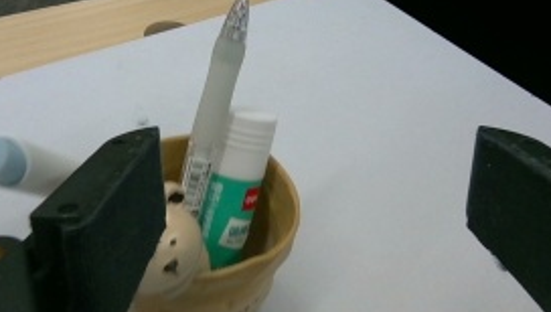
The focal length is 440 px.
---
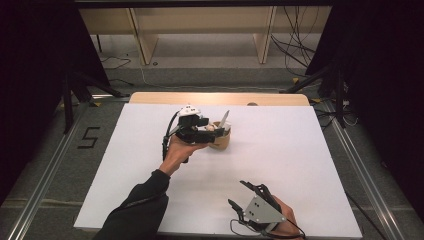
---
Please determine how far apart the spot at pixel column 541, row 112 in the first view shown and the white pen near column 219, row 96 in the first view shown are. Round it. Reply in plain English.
That's roughly 38 cm.

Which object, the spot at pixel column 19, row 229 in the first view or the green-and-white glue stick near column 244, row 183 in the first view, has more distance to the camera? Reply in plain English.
The spot at pixel column 19, row 229 in the first view is further away.

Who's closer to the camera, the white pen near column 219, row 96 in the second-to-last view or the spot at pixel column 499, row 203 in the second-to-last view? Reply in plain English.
I'd say the spot at pixel column 499, row 203 in the second-to-last view.

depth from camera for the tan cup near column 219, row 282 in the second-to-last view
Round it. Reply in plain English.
The depth is 16 cm.

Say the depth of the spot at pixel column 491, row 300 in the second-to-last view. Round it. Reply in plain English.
The spot at pixel column 491, row 300 in the second-to-last view sits about 27 cm away.

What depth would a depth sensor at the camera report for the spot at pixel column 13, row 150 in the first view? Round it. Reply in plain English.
11 cm.

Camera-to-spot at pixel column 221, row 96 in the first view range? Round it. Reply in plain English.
It's 16 cm away.

